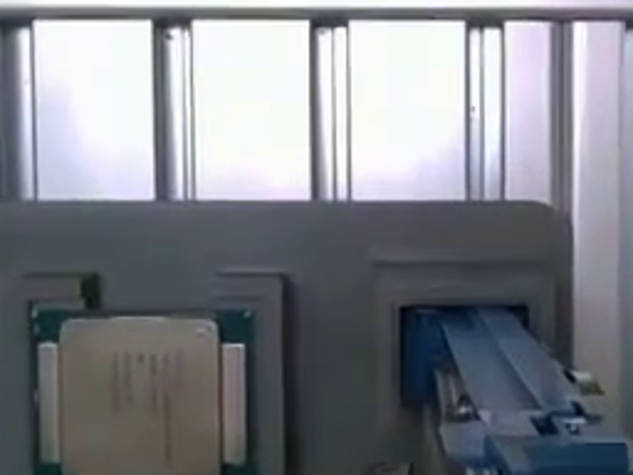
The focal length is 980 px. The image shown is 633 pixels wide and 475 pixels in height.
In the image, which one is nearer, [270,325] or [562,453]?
[562,453]

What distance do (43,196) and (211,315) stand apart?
2.19 inches

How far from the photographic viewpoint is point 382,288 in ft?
0.79

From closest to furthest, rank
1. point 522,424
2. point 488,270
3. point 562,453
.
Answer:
point 562,453, point 522,424, point 488,270

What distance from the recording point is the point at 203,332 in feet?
0.78

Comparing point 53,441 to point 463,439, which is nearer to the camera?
point 463,439

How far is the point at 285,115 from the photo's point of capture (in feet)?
0.83

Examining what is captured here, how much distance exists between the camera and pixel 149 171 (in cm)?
25.6

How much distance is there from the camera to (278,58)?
254 mm

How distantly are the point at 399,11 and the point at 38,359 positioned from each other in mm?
123

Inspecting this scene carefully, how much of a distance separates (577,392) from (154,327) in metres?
0.11

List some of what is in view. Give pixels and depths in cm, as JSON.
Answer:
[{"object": "square silver chip", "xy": [149, 399], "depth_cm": 24.0}, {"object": "disk", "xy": [530, 384], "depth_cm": 17.4}]

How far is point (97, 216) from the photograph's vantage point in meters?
0.25

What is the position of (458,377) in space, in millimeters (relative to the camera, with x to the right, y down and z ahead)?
(28, 27, 192)

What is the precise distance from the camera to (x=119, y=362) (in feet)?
0.79

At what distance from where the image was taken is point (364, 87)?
0.25 m

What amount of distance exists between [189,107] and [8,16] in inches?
1.97

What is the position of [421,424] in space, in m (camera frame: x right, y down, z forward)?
(0.026, 0.045, 0.236)
